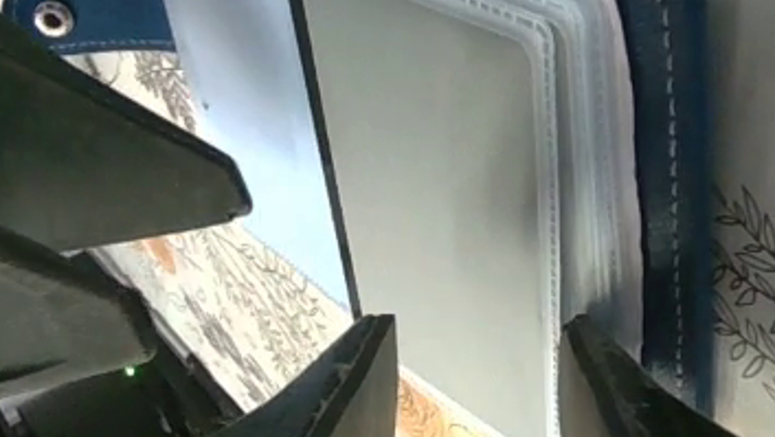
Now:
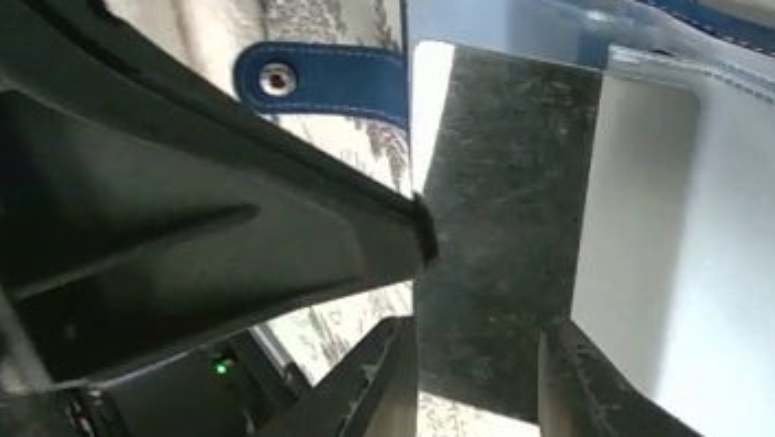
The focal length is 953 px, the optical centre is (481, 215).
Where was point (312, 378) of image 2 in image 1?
[209, 364]
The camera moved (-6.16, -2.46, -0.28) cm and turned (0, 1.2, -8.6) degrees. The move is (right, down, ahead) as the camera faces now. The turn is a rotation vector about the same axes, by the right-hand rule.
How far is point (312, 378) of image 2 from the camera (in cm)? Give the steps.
Match in image 1: (209, 364)
Lens distortion: small
Corrected for the turn = (209, 364) rotated by (0, -1.2, 8.6) degrees = (168, 321)
Parallax in x = 168 − 312 = -144 px
Pixels from centre = 168 − 481 = -313 px
Depth = (focal length × move right − pixels from centre × move ahead) ÷ parallax = (953 × (-6.16) − (-313) × (-0.28)) ÷ (-144) = (-5870.48 − 87.64) ÷ (-144) = -5958.12 ÷ (-144) = 41.4 cm
